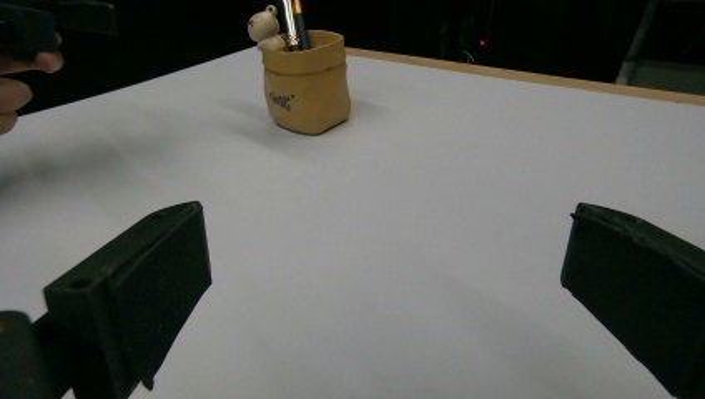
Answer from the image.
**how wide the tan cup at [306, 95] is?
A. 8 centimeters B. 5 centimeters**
A

